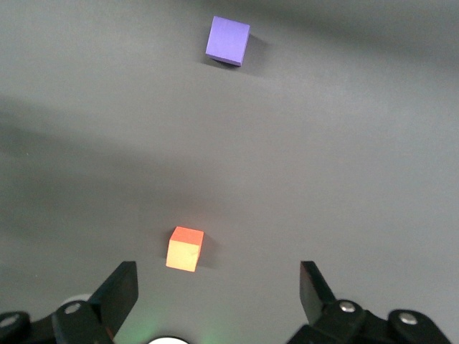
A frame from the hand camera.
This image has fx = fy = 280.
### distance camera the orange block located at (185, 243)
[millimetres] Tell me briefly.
556 mm from the camera.

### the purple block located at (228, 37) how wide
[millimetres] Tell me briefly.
Roughly 62 mm.

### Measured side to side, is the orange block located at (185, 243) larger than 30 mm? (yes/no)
yes

